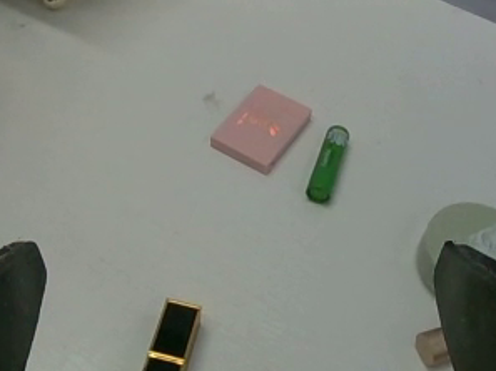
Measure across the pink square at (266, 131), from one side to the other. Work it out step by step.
Actual size: about 5.3 cm
Opposite edges: (237, 108), (287, 148)
Size in the image = sqrt((287 - 237)^2 + (148 - 108)^2) = 64 px
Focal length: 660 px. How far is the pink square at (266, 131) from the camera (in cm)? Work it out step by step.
Depth = focal length * actual size / size in the image = 660 * 5.3 / 64 = 54.7 cm
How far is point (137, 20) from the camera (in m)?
0.606
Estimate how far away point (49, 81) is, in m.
0.548
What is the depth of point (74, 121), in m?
0.522
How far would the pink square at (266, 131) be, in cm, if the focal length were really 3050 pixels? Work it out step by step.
Depth = focal length * actual size / size in the image = 3050 * 5.3 / 64 = 252.6 cm
